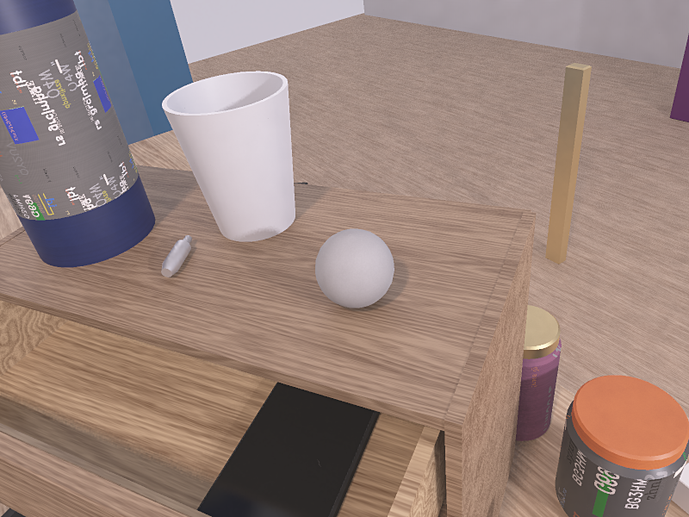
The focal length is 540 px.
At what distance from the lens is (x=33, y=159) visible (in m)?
0.342

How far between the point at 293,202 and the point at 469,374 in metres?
0.192

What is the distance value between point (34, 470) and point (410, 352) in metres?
0.192

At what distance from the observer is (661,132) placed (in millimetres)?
2482

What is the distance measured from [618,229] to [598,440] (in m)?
1.720

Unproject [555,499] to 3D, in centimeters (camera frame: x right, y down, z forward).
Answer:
(18.8, 21.5, 48.6)

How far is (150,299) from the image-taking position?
34.6 centimetres

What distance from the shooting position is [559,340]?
49.0 cm

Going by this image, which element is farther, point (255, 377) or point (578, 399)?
point (578, 399)

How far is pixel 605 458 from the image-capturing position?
1.311 ft

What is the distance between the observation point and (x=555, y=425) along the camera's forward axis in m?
0.547

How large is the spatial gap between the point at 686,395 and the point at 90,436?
1406mm

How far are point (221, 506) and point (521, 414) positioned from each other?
309 millimetres

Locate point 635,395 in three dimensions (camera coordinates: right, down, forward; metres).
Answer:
(0.228, 0.108, 0.426)

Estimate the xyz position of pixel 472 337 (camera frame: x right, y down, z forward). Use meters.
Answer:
(0.067, 0.041, 0.284)

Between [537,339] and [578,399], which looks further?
[537,339]

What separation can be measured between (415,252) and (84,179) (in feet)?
0.732

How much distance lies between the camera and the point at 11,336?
0.434 meters

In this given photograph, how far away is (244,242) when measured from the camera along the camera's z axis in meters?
0.388

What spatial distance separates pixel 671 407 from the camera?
413mm
